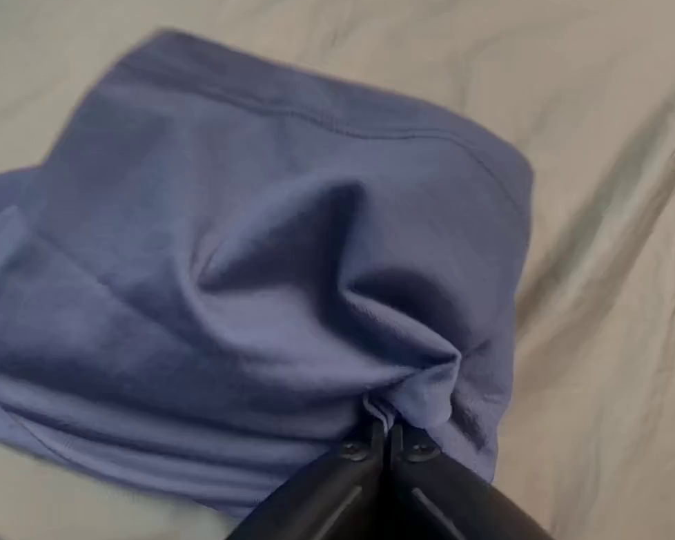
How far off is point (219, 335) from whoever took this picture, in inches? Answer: 4.7 in
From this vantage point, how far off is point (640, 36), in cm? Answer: 18.3 cm
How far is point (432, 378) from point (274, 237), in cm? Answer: 6.6 cm
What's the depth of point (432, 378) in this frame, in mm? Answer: 110 mm
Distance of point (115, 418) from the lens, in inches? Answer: 5.1 in
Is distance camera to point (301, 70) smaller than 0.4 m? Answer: yes
